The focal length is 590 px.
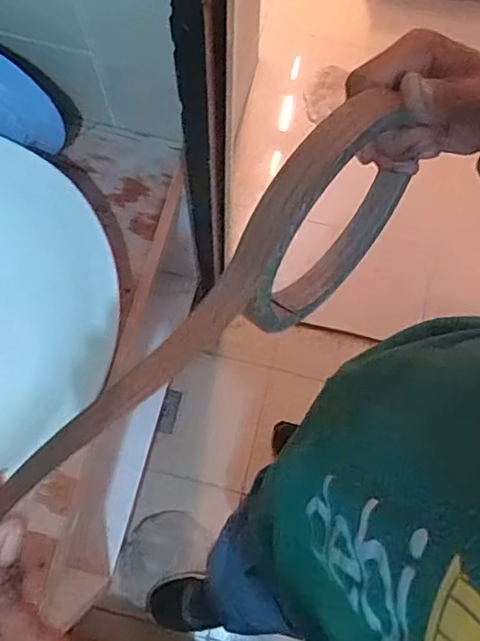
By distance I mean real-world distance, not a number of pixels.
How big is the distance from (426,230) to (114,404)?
1103 millimetres

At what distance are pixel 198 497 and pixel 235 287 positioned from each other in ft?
3.703

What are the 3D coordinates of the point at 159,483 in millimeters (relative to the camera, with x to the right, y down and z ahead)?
(-180, 365, 1358)

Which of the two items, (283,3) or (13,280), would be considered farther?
(283,3)

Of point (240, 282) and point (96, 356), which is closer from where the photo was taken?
point (240, 282)

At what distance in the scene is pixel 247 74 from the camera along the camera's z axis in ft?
5.095

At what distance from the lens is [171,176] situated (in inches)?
30.60

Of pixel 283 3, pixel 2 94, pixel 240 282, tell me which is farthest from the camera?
pixel 283 3

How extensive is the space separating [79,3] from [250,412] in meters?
1.006

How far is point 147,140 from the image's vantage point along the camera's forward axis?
30.51 inches

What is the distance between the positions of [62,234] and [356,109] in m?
0.513

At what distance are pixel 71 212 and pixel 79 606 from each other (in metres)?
0.767

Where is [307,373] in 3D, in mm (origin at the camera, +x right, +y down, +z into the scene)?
(164, 127, 1435)

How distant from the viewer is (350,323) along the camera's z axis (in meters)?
1.445

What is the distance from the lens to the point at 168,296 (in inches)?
50.92

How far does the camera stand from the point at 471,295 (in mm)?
1388

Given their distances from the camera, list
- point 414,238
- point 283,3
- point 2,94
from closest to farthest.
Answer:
point 2,94 < point 414,238 < point 283,3

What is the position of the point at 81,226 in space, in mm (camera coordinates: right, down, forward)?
(-197, -118, 729)

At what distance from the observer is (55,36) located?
0.638m

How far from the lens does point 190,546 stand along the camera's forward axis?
1341mm

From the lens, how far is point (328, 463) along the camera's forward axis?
408mm

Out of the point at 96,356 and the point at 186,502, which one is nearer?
the point at 96,356

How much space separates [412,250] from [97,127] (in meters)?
0.795
